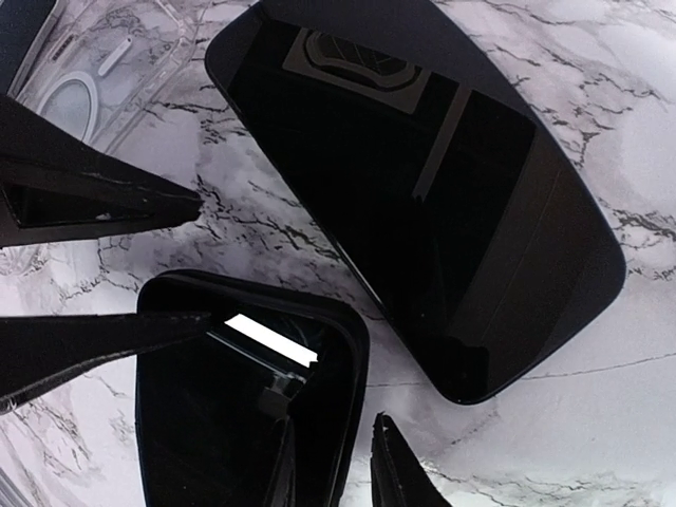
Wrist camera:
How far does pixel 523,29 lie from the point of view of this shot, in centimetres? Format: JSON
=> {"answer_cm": 9.6}
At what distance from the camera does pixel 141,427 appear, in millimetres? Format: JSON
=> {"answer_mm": 107}
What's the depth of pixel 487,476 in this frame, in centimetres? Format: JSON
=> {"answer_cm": 10.1}
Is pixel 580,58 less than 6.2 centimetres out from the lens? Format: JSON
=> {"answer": false}
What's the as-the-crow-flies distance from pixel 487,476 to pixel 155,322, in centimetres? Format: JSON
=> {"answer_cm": 11.5}
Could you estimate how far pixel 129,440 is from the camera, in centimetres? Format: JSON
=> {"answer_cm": 12.9}
